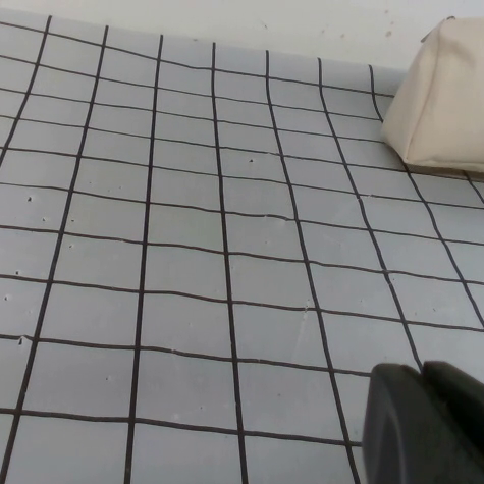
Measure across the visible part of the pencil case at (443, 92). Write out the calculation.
Actual size ≈ 12.6 cm
Endpoints: (443, 20), (443, 168)
Apparent size = 168 − 20 = 148 px
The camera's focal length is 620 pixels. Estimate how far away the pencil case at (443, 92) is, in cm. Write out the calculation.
Distance from the camera = focal length × actual size ÷ apparent size = 620 × 12.6 ÷ 148 = 52.8 cm
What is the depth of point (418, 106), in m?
0.536
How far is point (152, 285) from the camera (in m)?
0.407
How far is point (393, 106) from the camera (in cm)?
58.5
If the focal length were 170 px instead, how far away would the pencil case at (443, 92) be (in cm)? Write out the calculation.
Distance from the camera = focal length × actual size ÷ apparent size = 170 × 12.6 ÷ 148 = 14.5 cm
